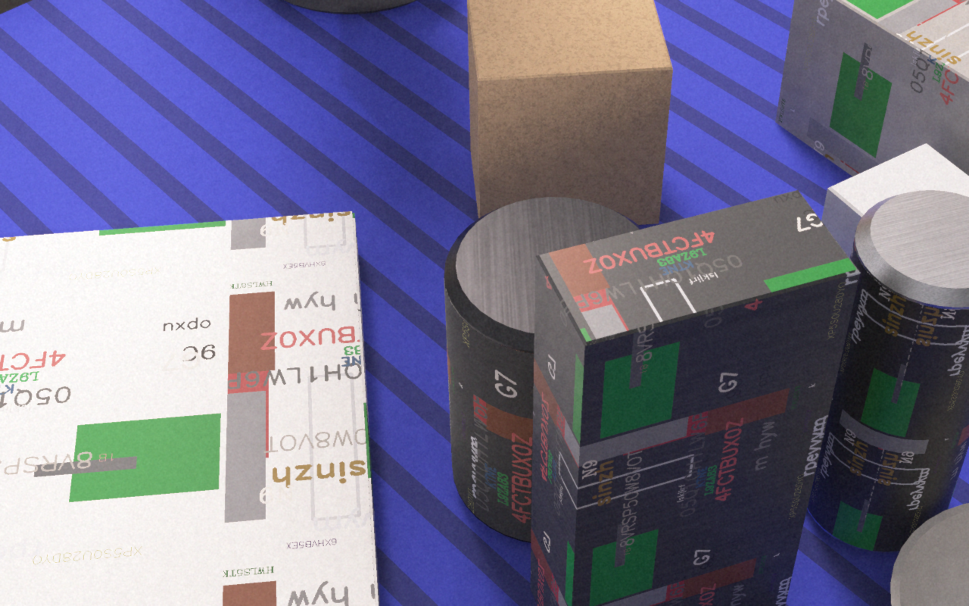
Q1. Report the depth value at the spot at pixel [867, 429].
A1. It's 51.2 centimeters away.

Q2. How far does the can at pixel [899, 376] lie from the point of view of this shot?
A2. About 48.9 centimeters.

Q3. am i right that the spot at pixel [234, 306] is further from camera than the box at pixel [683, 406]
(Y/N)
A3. Y

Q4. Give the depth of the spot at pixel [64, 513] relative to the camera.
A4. Depth: 54.7 centimeters.

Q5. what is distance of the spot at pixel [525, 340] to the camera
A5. The camera is 48.6 centimeters from the spot at pixel [525, 340].

